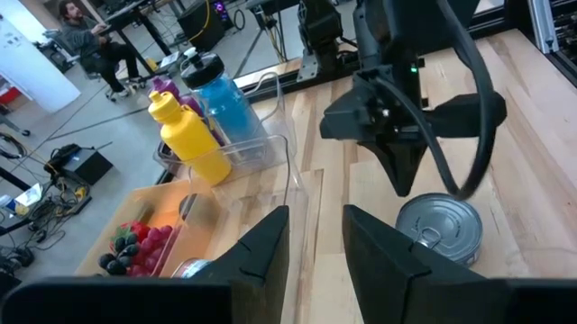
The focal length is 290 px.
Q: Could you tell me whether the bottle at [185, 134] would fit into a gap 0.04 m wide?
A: No.
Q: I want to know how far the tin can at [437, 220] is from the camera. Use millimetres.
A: About 318 mm from the camera.
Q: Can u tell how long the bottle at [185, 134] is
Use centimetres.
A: Somewhere around 19 cm.
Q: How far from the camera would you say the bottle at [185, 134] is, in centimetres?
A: The depth is 49 cm.
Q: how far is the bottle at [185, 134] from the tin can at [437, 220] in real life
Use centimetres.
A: Around 40 cm, point to point.
